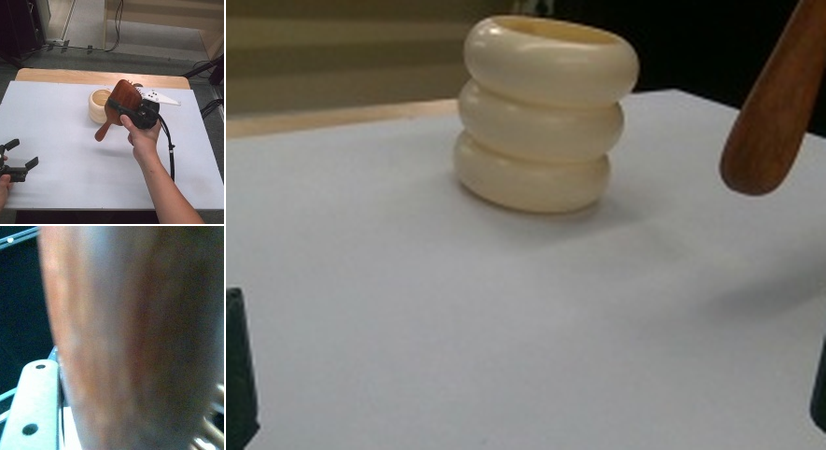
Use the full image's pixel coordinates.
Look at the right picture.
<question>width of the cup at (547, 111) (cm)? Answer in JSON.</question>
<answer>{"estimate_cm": 10.0}</answer>
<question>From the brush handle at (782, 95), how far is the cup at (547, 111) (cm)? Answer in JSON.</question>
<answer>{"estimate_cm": 12.0}</answer>
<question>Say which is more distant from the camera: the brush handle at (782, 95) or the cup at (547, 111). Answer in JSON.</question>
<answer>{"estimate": "cup"}</answer>
